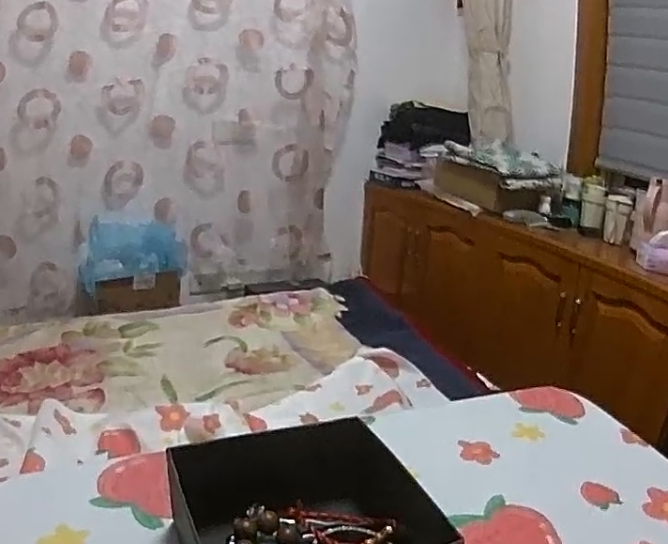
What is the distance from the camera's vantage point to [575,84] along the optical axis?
1.953m

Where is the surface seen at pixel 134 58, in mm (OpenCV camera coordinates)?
(-685, -812, 1924)

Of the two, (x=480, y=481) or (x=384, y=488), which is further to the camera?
(x=480, y=481)

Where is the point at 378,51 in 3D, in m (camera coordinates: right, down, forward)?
(0.199, -0.949, 2.331)

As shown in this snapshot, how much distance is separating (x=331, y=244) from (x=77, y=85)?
48.21 inches

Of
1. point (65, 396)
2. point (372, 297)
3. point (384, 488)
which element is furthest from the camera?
point (372, 297)

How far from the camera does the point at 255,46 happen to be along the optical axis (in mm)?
2094

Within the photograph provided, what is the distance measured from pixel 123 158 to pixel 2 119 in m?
0.476

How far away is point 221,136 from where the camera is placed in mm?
2143

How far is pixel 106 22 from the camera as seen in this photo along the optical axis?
6.024 ft

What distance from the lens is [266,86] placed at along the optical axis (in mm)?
2150

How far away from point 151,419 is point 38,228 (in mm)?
1335

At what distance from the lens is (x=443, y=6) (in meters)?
2.390

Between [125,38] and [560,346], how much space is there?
1762 mm

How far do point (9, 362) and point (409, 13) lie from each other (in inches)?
81.65

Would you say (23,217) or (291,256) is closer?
(23,217)

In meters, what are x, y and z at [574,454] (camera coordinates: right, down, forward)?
(0.210, 0.144, 0.447)

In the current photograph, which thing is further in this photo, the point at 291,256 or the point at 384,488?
the point at 291,256

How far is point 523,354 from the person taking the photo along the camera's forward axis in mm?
1720

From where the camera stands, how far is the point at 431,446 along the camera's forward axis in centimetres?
44.1

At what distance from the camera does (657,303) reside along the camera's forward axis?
51.20 inches

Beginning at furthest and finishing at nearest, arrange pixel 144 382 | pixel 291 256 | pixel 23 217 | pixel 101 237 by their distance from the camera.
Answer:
pixel 291 256 → pixel 101 237 → pixel 23 217 → pixel 144 382

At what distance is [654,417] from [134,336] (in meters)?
1.304
